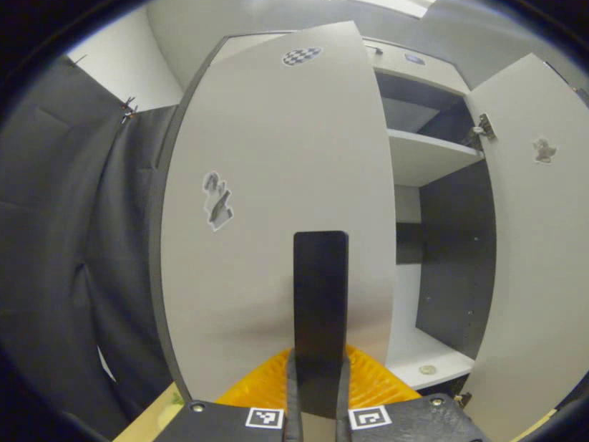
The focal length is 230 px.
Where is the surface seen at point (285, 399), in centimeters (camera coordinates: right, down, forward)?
(-0.6, 9.1, 7.4)

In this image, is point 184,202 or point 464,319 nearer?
point 184,202

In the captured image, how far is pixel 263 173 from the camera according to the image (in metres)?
0.20

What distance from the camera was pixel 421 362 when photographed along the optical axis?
0.31m

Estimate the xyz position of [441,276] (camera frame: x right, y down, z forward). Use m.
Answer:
(0.326, 0.136, 0.420)

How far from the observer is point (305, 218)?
0.19 m

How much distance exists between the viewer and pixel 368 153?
0.20 metres

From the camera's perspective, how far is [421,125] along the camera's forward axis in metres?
0.46

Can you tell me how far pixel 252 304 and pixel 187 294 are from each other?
6.2cm

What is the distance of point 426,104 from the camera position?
0.37 meters

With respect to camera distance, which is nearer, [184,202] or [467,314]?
[184,202]

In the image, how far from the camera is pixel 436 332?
0.40 metres

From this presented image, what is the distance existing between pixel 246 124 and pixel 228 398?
24.5cm

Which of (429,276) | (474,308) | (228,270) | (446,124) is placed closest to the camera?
(228,270)

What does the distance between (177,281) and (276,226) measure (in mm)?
109

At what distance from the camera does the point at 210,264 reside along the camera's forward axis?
18.8 cm

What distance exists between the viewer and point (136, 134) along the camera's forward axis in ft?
2.42

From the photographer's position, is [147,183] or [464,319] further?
[147,183]

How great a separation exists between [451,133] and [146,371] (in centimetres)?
126.9

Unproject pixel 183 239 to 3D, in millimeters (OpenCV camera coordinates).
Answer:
(-101, 17, 190)

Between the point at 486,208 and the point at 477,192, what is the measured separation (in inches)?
1.57

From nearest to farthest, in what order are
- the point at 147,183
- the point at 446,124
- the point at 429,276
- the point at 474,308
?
1. the point at 474,308
2. the point at 446,124
3. the point at 429,276
4. the point at 147,183

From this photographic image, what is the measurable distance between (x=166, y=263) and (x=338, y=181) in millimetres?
180
